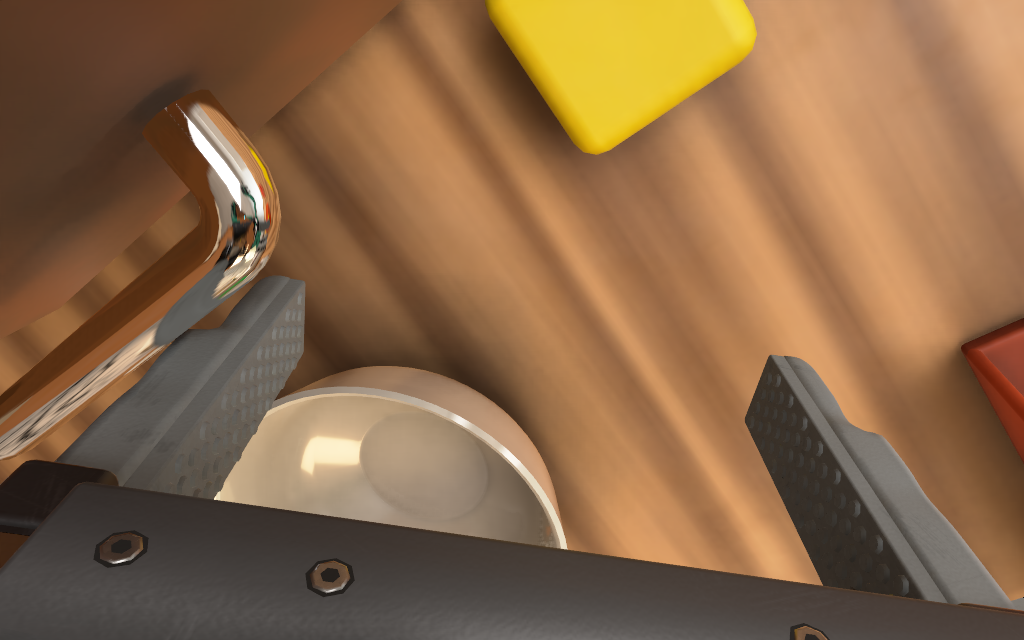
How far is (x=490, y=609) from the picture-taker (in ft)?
0.224

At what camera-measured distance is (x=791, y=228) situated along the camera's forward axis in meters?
0.250

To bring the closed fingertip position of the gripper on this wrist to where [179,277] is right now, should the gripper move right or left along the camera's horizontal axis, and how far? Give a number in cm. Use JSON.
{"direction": "left", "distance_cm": 5.9}

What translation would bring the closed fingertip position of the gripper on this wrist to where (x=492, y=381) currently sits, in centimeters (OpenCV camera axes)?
(-1.4, 1.9, 13.8)

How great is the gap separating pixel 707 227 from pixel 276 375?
173 millimetres

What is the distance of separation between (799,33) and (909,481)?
161 millimetres

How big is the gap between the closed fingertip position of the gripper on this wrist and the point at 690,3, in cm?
10.3

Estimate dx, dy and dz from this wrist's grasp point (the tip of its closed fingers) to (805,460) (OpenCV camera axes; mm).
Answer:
(54, 21, -27)

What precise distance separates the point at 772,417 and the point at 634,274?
0.122 meters

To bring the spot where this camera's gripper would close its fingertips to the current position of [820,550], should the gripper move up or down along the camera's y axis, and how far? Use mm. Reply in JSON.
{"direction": "down", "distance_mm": 35}

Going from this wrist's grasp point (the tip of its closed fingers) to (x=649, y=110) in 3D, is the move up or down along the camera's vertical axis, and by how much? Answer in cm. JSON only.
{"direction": "up", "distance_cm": 6.8}

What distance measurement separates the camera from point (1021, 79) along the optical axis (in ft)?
0.714

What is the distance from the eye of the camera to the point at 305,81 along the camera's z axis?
15.5 centimetres

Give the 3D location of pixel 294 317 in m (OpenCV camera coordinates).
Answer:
(-0.048, -0.001, 0.150)

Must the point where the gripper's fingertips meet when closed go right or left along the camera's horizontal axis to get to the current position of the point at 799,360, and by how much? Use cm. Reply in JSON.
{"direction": "right", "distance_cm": 6.2}

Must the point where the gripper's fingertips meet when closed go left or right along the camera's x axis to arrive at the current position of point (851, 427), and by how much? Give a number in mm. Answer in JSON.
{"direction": "right", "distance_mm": 63}

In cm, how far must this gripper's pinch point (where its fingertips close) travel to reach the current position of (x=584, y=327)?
12.1

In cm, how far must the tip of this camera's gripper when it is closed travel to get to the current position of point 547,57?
8.8

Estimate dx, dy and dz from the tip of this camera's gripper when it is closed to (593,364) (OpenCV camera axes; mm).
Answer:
(29, 11, 125)

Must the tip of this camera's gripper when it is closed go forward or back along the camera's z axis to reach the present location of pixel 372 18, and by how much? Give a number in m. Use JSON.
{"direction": "back", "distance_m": 0.020}
